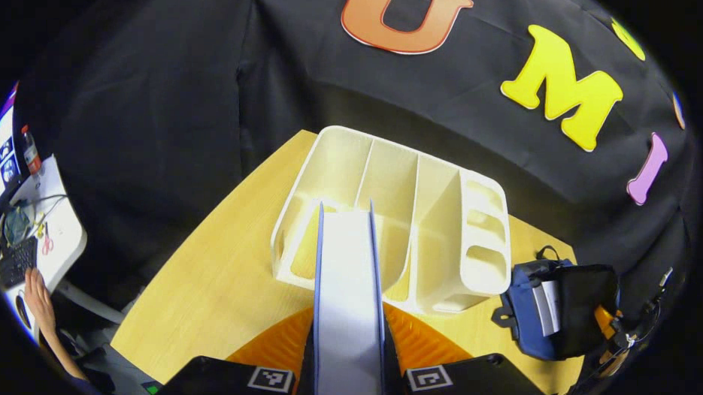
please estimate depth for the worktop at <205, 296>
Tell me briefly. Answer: Looking through the camera, the worktop at <205, 296> is about 292mm away.
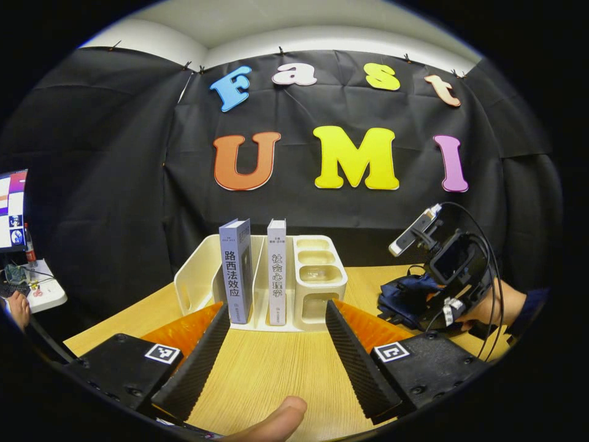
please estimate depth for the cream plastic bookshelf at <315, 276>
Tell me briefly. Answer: Looking through the camera, the cream plastic bookshelf at <315, 276> is about 402mm away.
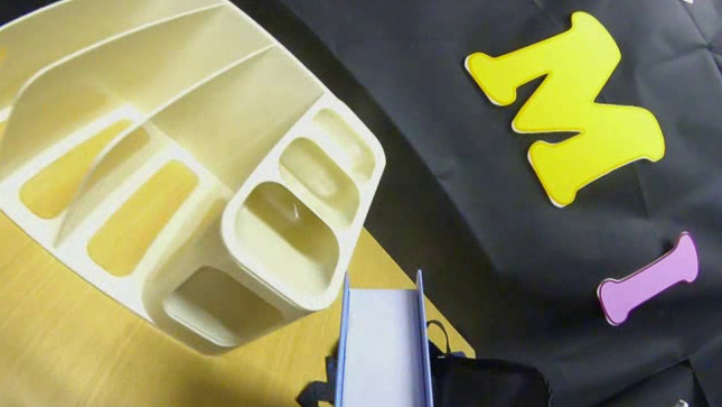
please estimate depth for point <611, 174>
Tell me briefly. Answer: Looking through the camera, point <611, 174> is about 561mm away.
